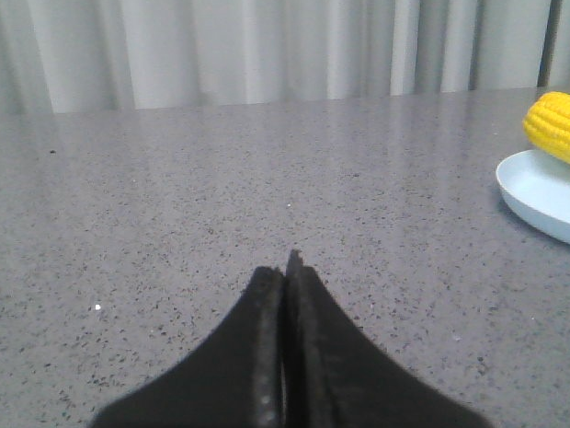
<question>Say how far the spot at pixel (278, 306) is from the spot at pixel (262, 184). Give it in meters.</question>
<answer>Approximately 0.314 m.</answer>
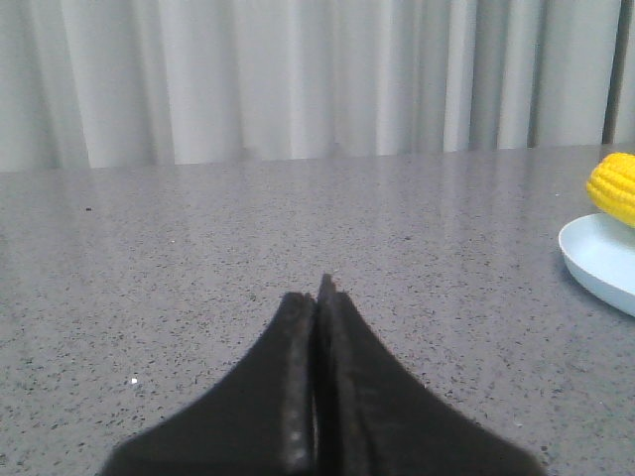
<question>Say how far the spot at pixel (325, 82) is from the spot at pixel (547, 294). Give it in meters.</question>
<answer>Approximately 0.489 m.</answer>
